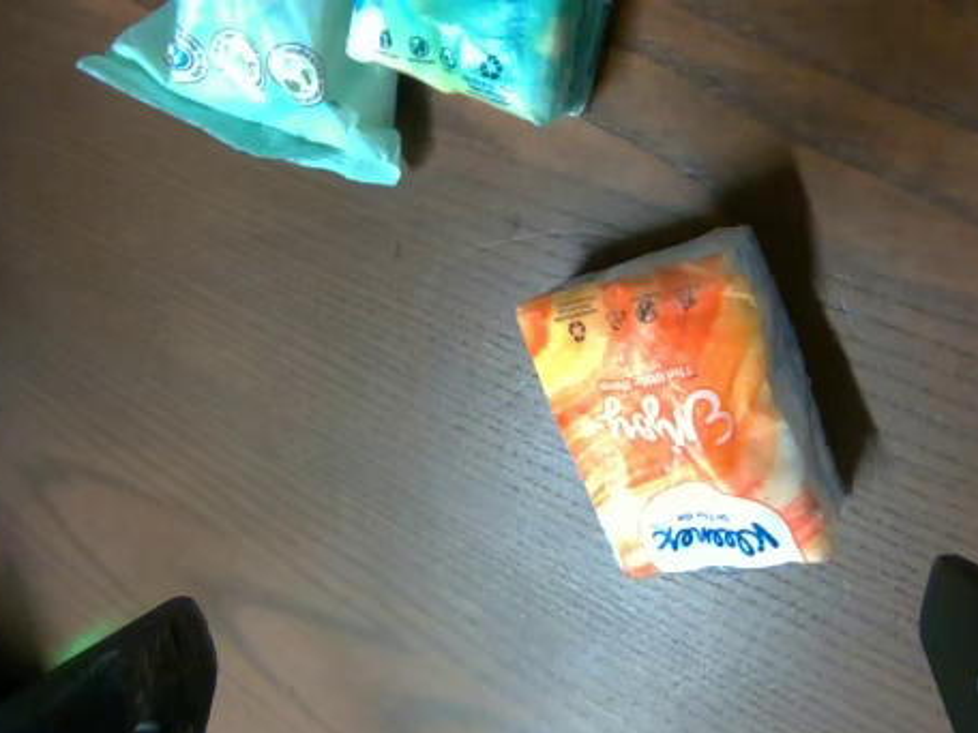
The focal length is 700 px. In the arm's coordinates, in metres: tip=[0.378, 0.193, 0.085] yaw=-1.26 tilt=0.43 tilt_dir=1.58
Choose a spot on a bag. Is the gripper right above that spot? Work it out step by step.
Bag: at (668, 363)
Spot straight below the gripper: (666, 462)
Offset right in the image ≈ 0.000 m
Offset up in the image ≈ 0.023 m
Image right, in the arm's axes = (cos(yaw), sin(yaw)) = (cos(-1.26), sin(-1.26)) = (0.306, -0.952)
Image up, in the arm's axes = (-sin(yaw), cos(yaw)) = (0.952, 0.306)
Move = offset right × image right + offset up × image up = 0.000 × (0.306, -0.952) + 0.023 × (0.952, 0.306) = (0.022, 0.007) m
Target = tip + move = (0.378, 0.193) + (0.022, 0.007) = (0.400, 0.200) m
Length of the move = √(0.022² + 0.007²) = 0.023 m
Lined up (within 0.02 m)? 0.023 ≥ 0.02, so no
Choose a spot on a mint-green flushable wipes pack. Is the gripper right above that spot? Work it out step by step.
Mint-green flushable wipes pack: at (234, 63)
Spot straight below the gripper: (666, 462)
Offset right in the image ≈ -0.104 m
Offset up in the image ≈ 0.085 m
Image right, in the arm's axes = (cos(yaw), sin(yaw)) = (cos(-1.26), sin(-1.26)) = (0.306, -0.952)
Image up, in the arm's axes = (-sin(yaw), cos(yaw)) = (0.952, 0.306)
Move = offset right × image right + offset up × image up = -0.104 × (0.306, -0.952) + 0.085 × (0.952, 0.306) = (0.049, 0.125) m
Target = tip + move = (0.378, 0.193) + (0.049, 0.125) = (0.427, 0.318) m
Length of the move = √(0.049² + 0.125²) = 0.134 m
Lined up (within 0.02 m)? 0.134 ≥ 0.02, so no
